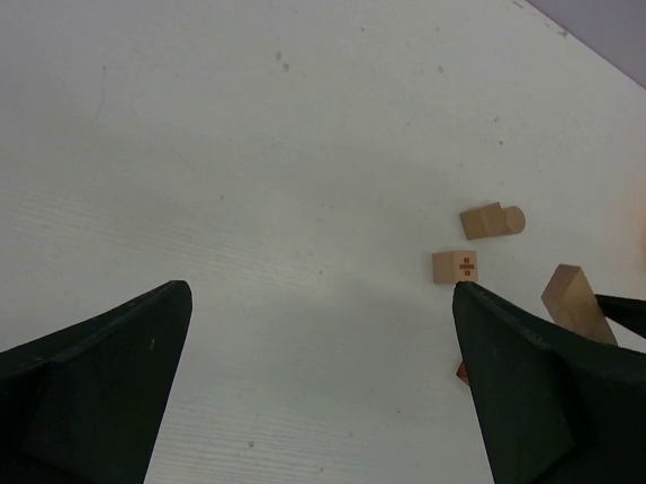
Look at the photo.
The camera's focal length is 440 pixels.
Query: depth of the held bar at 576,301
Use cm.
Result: roughly 29 centimetres
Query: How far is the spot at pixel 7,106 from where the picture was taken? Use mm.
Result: roughly 291 millimetres
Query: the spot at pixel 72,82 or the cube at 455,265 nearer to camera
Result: the spot at pixel 72,82
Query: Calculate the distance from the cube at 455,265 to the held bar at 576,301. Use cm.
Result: roughly 12 centimetres
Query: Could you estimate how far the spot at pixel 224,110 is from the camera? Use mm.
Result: roughly 354 millimetres
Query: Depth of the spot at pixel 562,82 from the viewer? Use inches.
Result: roughly 22 inches
